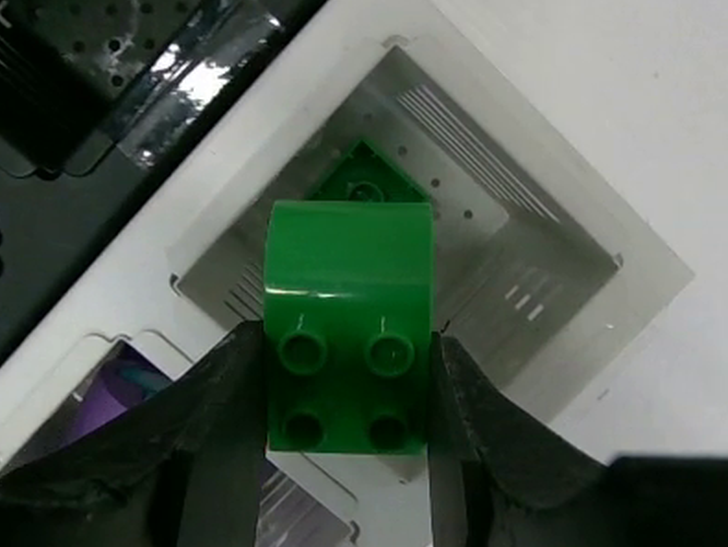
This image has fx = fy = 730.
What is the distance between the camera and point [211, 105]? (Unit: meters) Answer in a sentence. The camera is separated from point [211, 105] by 0.159 m.
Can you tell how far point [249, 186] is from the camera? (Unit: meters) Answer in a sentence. Point [249, 186] sits 0.162 m from the camera.
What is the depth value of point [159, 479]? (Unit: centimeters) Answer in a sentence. Point [159, 479] has a depth from the camera of 7.4 cm.
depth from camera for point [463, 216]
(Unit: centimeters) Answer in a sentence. The distance from the camera to point [463, 216] is 27.1 cm.
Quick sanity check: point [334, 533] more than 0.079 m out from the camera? Yes.
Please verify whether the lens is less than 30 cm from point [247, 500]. Yes.
